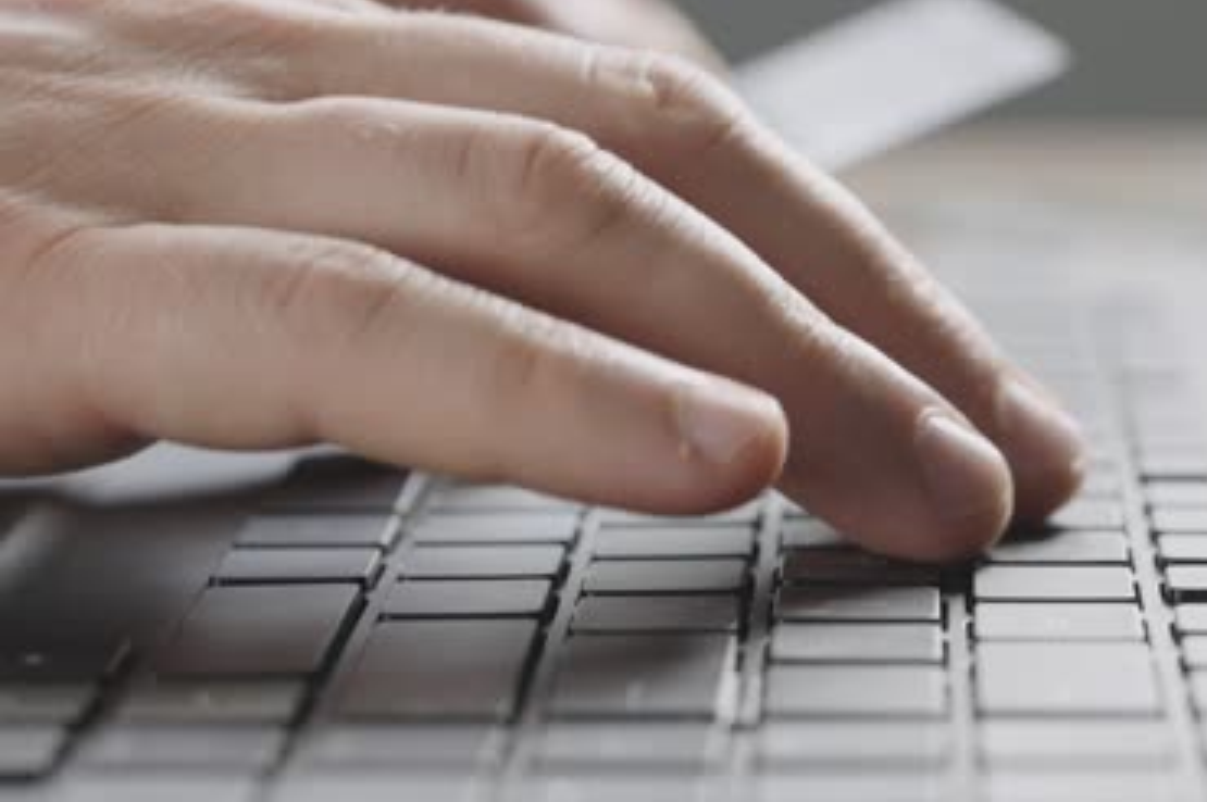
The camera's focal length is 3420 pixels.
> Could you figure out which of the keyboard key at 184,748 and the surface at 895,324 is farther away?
The surface at 895,324
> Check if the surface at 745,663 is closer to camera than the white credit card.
Yes
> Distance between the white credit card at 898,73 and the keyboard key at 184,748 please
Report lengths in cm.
18.7 centimetres
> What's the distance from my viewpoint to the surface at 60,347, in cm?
31.4 centimetres
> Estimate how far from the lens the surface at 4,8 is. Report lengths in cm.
35.8 centimetres
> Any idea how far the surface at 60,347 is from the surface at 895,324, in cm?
7.9 centimetres
